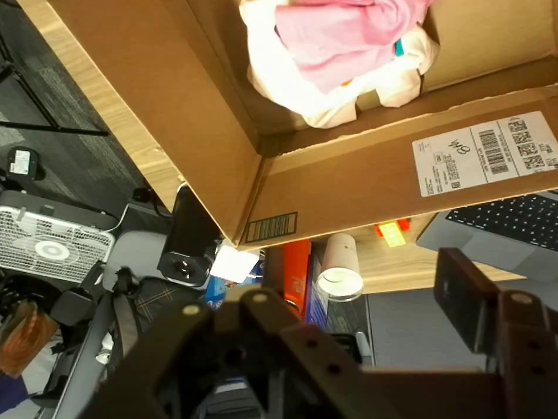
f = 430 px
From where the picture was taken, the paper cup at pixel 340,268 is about 0.849 m away.
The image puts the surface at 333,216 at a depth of 0.551 m.
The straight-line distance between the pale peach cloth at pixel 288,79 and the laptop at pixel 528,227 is 0.562 m.
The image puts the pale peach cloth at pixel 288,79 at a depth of 0.626 m.
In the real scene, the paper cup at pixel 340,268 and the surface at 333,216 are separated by 0.321 m, point to point.
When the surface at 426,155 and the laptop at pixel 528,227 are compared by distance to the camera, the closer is the surface at 426,155.
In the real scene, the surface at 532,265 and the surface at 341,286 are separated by 0.413 m, point to point.
